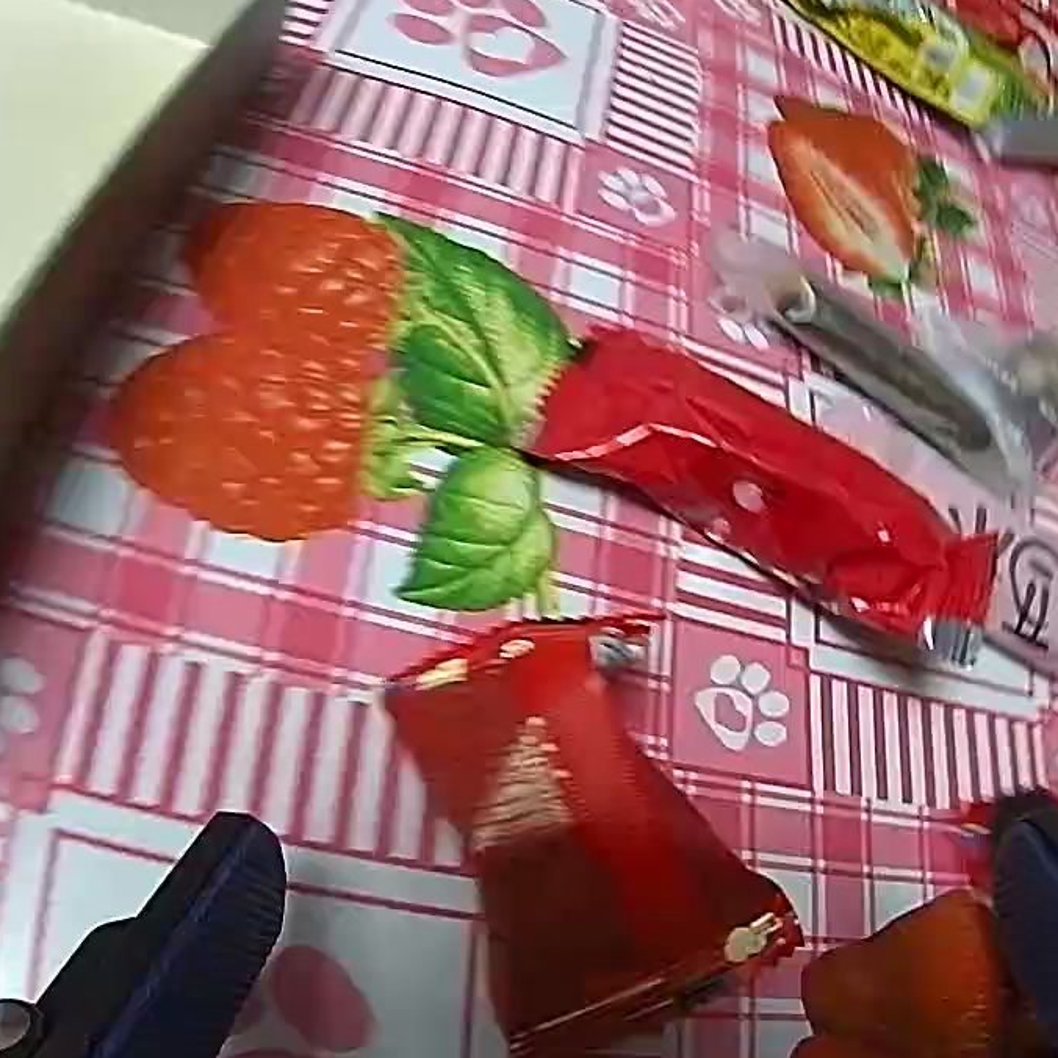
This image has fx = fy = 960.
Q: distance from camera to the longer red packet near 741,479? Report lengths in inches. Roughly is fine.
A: 7 in
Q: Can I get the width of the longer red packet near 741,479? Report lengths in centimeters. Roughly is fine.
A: 3 cm
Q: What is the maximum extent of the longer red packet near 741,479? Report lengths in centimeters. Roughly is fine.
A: 9 cm
